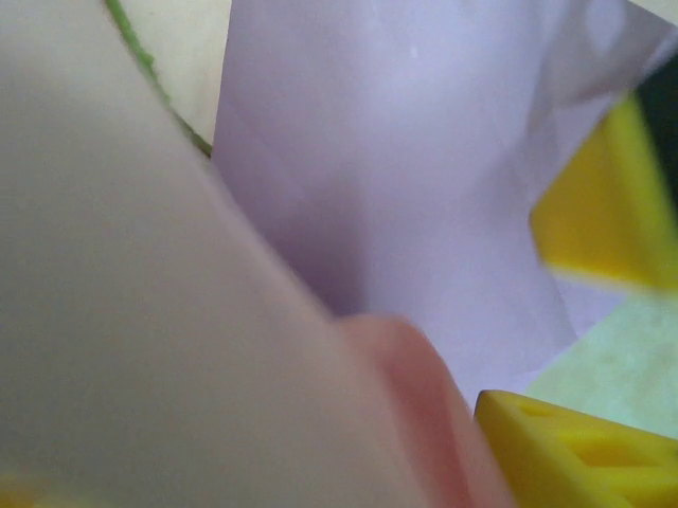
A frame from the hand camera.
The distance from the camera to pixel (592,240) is 7.8 centimeters.
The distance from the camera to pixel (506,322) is 17.7 centimeters.
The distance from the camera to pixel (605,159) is 7.2 centimeters.
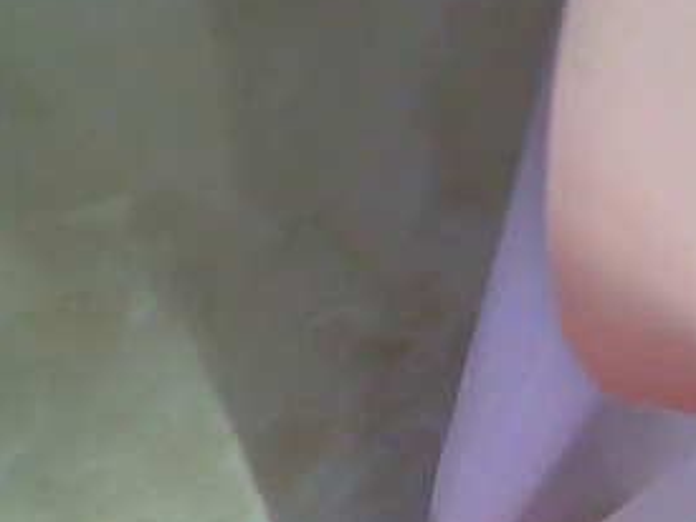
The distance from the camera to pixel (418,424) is 14.3 centimeters.
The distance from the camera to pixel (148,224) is 9.0 centimeters.
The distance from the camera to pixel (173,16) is 7.7 centimeters.
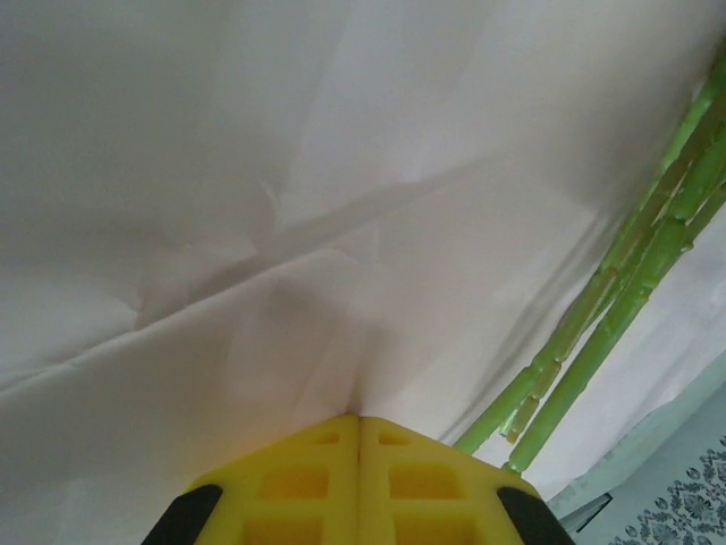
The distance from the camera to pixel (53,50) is 3.7 centimeters.
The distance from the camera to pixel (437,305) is 8.9 centimeters.
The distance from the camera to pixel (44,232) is 4.4 centimeters.
